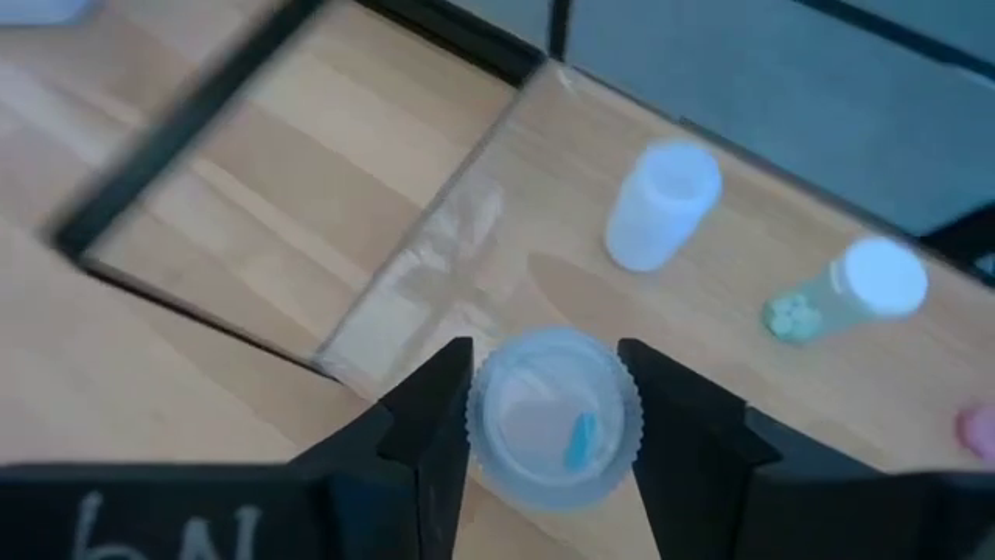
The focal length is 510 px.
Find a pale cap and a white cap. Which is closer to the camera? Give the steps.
Pale cap: at (555, 419), depth ≈ 8.8 cm
White cap: at (885, 277), depth ≈ 16.6 cm
Compare the depths: 8.8 < 16.6
Closer to the camera: pale cap
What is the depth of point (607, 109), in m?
0.259
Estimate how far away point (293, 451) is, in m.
0.255
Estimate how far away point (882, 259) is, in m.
0.168
